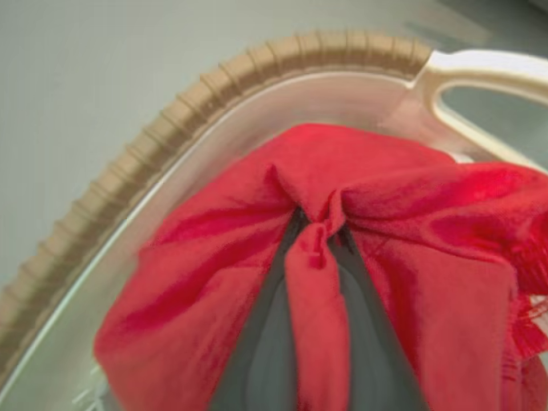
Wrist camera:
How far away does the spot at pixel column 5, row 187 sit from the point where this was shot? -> 202 mm
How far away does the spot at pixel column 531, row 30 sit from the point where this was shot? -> 241 mm
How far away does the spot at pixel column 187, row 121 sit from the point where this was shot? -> 107 mm
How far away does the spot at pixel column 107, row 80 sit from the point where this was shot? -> 191 mm
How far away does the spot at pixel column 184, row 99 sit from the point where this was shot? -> 104 mm
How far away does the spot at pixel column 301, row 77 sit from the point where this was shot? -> 112 mm
